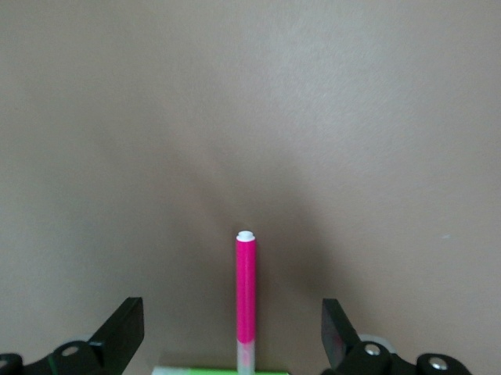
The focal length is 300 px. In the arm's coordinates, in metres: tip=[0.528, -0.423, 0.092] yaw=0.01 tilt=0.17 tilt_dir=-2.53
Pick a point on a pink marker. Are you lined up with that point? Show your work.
Pink marker: at (246, 240)
Going straight down, the gripper lands at: (255, 245)
Error right in the image ≈ -0.008 m
Error up in the image ≈ 0.005 m
Image right, in the arm's axes = (cos(yaw), sin(yaw)) = (cos(0.01), sin(0.01)) = (1.000, 0.010)
Image up, in the arm's axes = (-sin(yaw), cos(yaw)) = (-0.010, 1.000)
Move = error right × image right + error up × image up = -0.008 × (1.000, 0.010) + 0.005 × (-0.010, 1.000) = (-0.008, 0.005) m
Target = tip + move = (0.528, -0.423) + (-0.008, 0.005) = (0.520, -0.418) m
Length of the move = √((-0.008)² + 0.005²) = 0.009 m
Lined up (within 0.02 m)? 0.009 < 0.02, so yes
